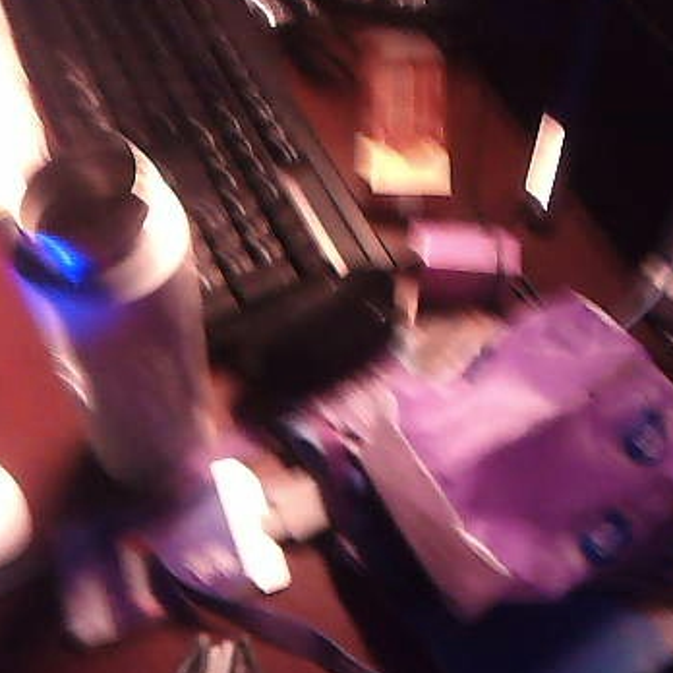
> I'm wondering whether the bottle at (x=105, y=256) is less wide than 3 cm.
no
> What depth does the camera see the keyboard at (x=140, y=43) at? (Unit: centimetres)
Measured from the camera, the keyboard at (x=140, y=43) is 60.8 cm away.
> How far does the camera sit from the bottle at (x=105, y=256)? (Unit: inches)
The camera is separated from the bottle at (x=105, y=256) by 12.2 in.
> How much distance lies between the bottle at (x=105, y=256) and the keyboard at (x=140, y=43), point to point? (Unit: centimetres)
The 3D distance between the bottle at (x=105, y=256) and the keyboard at (x=140, y=43) comes to 34.4 cm.
